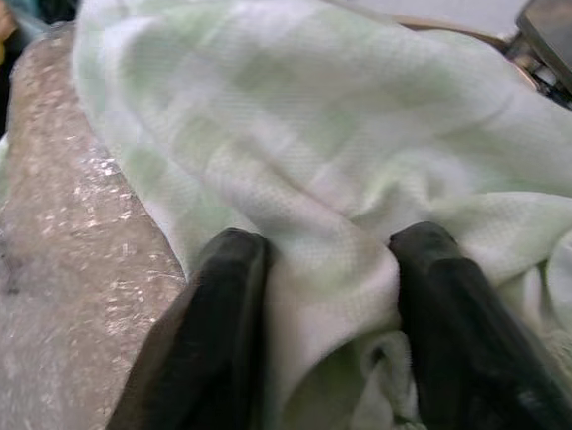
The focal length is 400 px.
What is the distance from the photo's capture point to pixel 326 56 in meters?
0.088

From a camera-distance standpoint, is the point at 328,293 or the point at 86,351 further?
the point at 86,351

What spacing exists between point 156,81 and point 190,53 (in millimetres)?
12

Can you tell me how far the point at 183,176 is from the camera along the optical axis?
0.099 m

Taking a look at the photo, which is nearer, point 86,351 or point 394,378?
point 394,378

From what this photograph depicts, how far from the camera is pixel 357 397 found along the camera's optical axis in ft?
0.250

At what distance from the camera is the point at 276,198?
8.8cm

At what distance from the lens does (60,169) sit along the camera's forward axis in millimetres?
130

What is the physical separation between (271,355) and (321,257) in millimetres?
21

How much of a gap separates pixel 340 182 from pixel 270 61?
31mm

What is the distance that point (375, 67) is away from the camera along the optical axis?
0.293ft

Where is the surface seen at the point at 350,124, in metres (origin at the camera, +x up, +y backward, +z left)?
(0.021, -0.094, -0.015)

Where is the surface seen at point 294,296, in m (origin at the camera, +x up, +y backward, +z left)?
(-0.016, -0.077, -0.002)

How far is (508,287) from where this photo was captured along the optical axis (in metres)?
0.086

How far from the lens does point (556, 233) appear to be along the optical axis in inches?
3.36

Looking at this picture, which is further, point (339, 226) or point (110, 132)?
point (110, 132)

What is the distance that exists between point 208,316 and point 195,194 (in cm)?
4.3

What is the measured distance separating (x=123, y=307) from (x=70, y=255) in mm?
28

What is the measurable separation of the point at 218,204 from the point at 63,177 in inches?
2.52

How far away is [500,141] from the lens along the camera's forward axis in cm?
9.4

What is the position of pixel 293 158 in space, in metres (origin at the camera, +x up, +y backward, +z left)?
(0.013, -0.093, -0.002)
